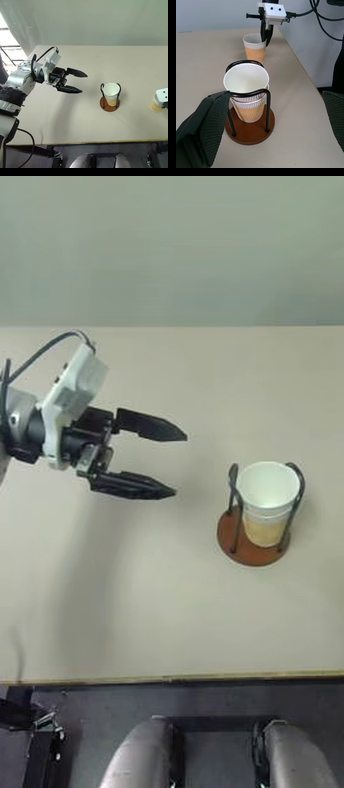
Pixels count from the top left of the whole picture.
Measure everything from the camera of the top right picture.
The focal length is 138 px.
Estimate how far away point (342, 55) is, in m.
0.728
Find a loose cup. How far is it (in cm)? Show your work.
Position in the image: (254, 49)
Edges: (244, 47), (265, 49)
Size in pixels = √((265 − 244)² + (49 − 47)²) = 21 px
Physical size ≈ 6.2 cm
Depth = focal length × physical size / size in pixels = 138 × 6.2 / 21 = 40.7 cm
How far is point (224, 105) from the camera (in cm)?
9.0
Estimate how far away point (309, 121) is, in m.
0.290
